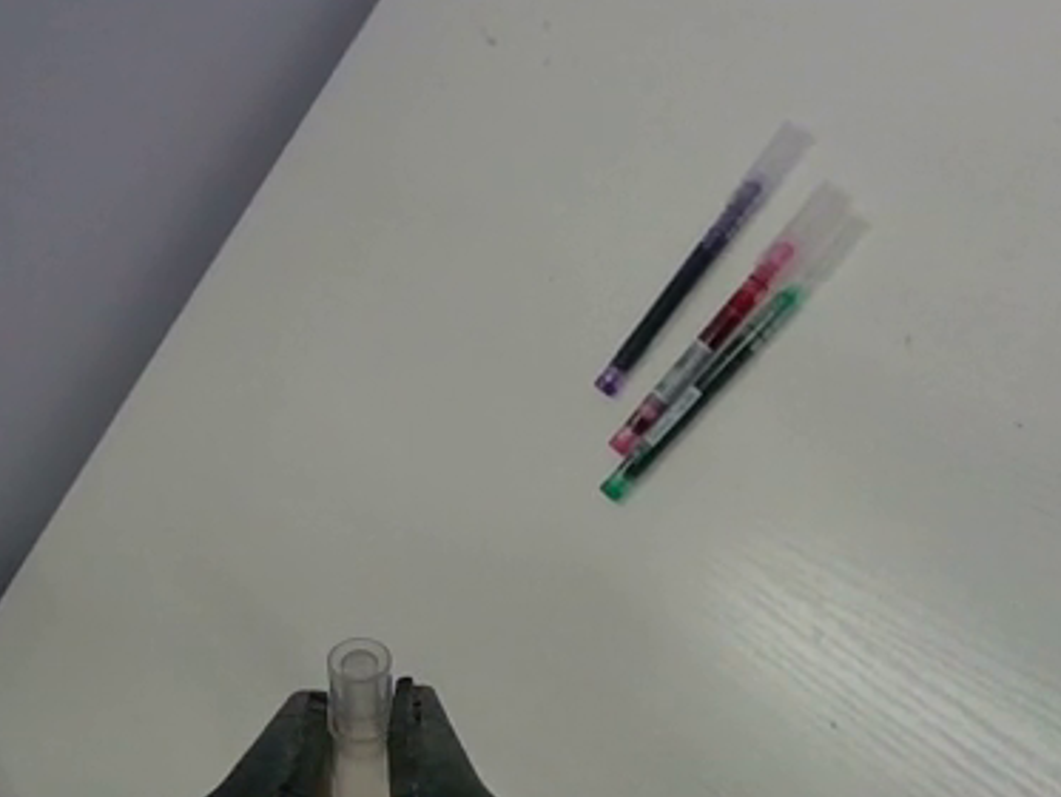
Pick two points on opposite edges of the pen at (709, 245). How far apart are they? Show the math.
Real size ≈ 14.1 cm
Edge pixels: (599, 389), (801, 128)
Size in pixels = √((801 - 599)² + (389 - 128)²) = 330 px
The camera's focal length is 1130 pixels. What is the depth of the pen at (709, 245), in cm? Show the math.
Distance from the camera = focal length · real size / size in pixels = 1130 · 14.1 / 330 = 48.3 cm
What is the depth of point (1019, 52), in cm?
43.3
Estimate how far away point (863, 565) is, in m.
0.406
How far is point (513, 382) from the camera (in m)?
0.541
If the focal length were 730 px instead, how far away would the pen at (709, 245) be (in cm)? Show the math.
Distance from the camera = focal length · real size / size in pixels = 730 · 14.1 / 330 = 31.2 cm
